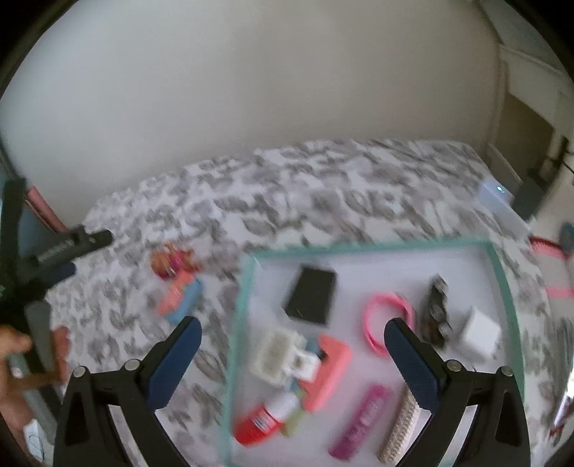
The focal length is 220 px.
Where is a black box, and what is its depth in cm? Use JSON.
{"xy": [311, 294], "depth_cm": 20.3}
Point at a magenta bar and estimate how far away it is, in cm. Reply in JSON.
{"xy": [360, 420], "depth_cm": 14.1}
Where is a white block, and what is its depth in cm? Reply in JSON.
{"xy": [274, 353], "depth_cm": 17.6}
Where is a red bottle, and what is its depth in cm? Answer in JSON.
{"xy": [261, 420], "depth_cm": 14.2}
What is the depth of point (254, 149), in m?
0.45
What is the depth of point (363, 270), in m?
0.23
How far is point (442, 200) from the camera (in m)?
0.26
